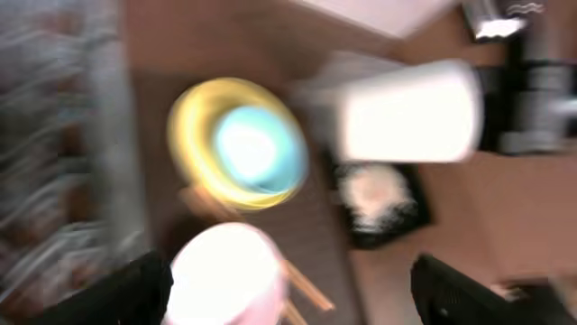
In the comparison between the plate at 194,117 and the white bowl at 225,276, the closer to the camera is the white bowl.
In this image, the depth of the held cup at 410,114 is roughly 19.1cm.
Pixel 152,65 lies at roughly 37.2cm from the camera.
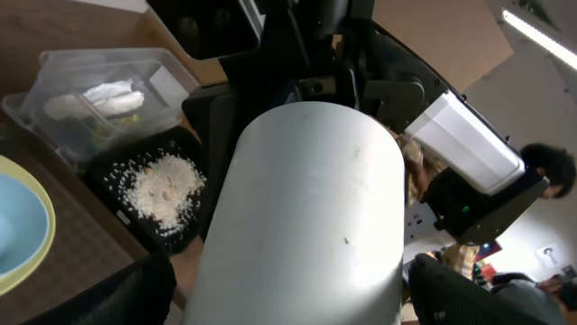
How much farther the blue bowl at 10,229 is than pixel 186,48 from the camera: 16.3cm.
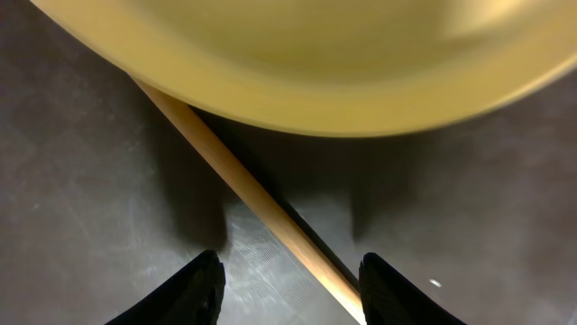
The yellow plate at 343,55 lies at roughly 8.6cm from the camera.
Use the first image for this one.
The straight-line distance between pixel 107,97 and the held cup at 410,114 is 23.0cm.
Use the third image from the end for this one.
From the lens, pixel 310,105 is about 53.3cm away.
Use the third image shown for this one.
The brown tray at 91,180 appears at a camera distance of 9.3cm.
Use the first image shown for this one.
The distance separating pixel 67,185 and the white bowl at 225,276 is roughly 17.4cm.
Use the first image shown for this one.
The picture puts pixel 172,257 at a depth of 29.9cm.
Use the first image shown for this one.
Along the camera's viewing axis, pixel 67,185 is 25.8cm out.
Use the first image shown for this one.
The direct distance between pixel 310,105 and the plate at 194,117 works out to 23.2cm.
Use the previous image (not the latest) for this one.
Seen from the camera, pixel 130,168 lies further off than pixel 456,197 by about 11.6cm.
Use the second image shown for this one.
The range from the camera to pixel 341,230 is 8.1cm.
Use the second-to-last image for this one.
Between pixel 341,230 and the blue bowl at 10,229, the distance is 38.9cm.
